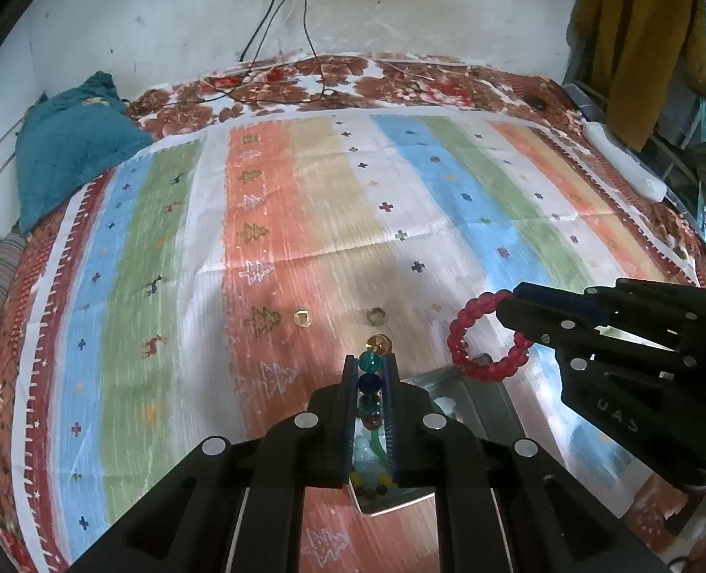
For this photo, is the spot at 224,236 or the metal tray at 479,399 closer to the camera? The metal tray at 479,399, by the look of it.
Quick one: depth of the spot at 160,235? Estimated at 0.372 m.
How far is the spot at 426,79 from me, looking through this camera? Maybe 0.741 m.
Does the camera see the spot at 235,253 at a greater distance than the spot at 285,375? yep
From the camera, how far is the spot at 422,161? Roughly 0.504 m.
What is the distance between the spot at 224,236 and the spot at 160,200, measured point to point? roughly 0.181 m
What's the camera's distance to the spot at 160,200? It's about 0.417 m away.
